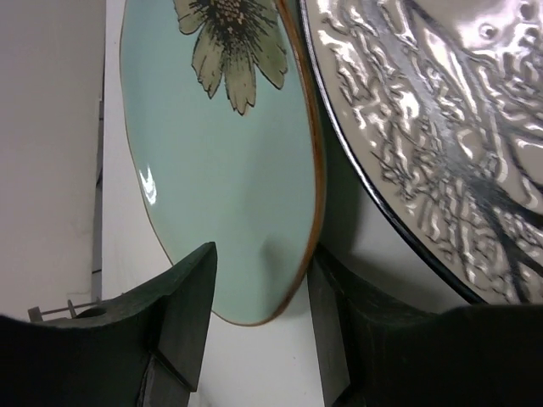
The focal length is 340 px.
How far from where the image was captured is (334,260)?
11.6cm

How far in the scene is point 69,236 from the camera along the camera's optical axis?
23.16 inches

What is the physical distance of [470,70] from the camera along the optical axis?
0.081 m

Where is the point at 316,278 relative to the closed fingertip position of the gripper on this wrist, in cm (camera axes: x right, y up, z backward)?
(2.1, -0.7, 2.8)

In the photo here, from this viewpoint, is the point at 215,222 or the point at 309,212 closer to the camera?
the point at 309,212

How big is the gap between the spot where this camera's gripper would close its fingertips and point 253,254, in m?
0.022

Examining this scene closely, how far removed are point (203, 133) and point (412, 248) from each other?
0.136 meters

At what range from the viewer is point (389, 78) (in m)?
0.095

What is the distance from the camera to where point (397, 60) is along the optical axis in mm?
93

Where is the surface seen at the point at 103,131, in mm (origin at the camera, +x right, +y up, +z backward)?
(-226, 100, -443)

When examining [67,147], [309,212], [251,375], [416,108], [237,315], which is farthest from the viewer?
[67,147]

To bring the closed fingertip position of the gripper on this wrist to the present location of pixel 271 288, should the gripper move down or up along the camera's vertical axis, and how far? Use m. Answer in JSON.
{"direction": "down", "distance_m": 0.019}

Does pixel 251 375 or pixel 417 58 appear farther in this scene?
pixel 251 375

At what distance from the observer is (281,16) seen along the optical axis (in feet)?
0.377

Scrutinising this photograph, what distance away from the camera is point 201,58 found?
0.567 ft

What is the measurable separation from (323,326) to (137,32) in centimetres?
21.0

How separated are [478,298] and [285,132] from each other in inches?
3.29

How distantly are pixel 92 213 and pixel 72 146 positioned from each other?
16.2 cm

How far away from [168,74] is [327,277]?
0.553 feet

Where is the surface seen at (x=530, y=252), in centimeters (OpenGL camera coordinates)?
(5.9, -1.1, -7.6)

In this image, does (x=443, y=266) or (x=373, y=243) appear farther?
(x=373, y=243)

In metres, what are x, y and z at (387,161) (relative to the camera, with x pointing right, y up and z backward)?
(0.033, 0.013, -0.096)

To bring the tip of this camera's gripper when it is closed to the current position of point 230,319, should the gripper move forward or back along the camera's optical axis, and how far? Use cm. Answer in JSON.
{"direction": "forward", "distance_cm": 4.1}

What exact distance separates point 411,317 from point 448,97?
0.056 metres

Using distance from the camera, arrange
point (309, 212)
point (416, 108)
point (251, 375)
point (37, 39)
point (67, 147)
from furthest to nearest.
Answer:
point (67, 147) → point (37, 39) → point (251, 375) → point (309, 212) → point (416, 108)

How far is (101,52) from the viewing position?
37.1 cm

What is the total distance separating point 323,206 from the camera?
0.122 metres
